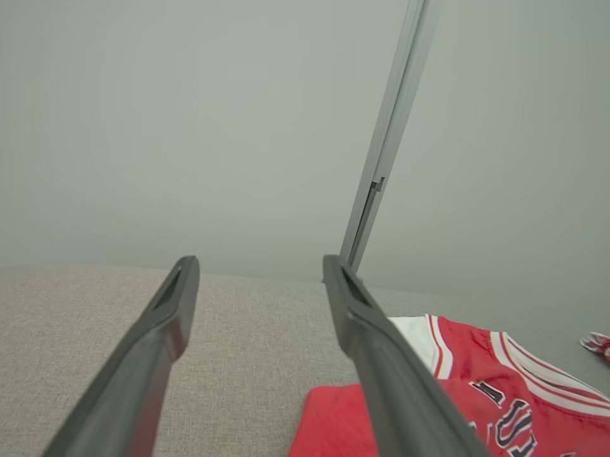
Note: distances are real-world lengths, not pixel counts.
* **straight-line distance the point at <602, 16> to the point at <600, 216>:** 0.486 m.
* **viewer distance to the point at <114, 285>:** 0.375 m.
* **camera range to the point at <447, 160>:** 0.751 m.
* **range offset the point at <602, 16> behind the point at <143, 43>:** 0.157 m.
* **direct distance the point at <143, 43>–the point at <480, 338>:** 0.694 m.
